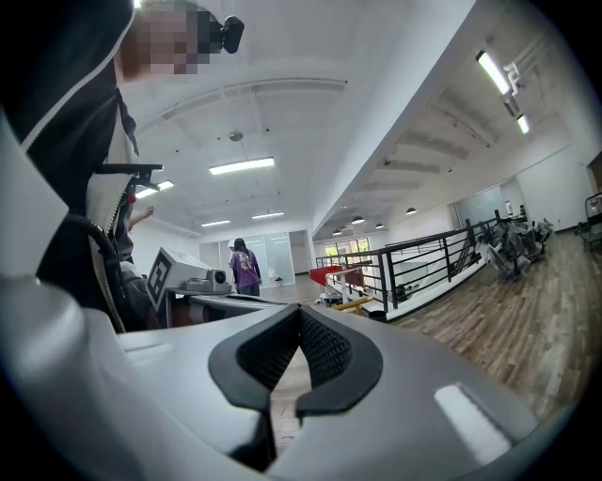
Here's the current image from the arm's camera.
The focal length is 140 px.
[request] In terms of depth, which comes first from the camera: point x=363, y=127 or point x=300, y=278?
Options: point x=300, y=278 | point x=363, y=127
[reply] point x=363, y=127
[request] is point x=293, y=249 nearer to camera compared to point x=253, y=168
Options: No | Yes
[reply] No
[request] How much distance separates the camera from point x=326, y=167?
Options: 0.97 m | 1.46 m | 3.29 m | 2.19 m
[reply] 3.29 m
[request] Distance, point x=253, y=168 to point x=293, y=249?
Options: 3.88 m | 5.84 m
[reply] 3.88 m
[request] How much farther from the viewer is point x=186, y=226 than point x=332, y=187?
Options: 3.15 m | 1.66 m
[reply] 1.66 m
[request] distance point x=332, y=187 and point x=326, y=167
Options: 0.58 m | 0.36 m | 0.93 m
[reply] 0.58 m
